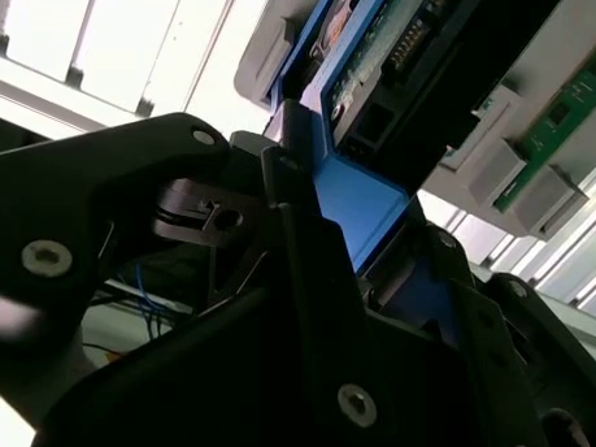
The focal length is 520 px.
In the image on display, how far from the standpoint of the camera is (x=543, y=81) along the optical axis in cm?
26.4

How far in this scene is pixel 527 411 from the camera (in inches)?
3.08

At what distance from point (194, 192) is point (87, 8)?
0.655 feet

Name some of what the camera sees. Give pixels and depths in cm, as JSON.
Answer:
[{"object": "disk", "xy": [431, 7], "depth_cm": 10.2}]

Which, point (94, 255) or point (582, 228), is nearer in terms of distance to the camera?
point (94, 255)

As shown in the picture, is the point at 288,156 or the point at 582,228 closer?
the point at 288,156

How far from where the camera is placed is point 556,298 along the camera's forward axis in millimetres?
362

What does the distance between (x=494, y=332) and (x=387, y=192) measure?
0.130ft

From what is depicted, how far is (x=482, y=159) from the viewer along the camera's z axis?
28.5 centimetres

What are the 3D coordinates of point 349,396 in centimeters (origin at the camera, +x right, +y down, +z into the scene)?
(0.7, 2.2, 6.6)

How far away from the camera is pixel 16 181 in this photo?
75 mm

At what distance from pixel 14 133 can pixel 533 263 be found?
118.9cm

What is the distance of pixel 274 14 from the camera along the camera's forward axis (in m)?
0.247

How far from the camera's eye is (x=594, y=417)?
95 mm

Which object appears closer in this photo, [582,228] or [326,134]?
[326,134]

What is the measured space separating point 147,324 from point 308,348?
1.325 metres

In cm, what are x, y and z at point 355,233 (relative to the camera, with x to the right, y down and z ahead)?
(1.4, 0.2, 12.5)

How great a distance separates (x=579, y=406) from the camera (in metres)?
0.098
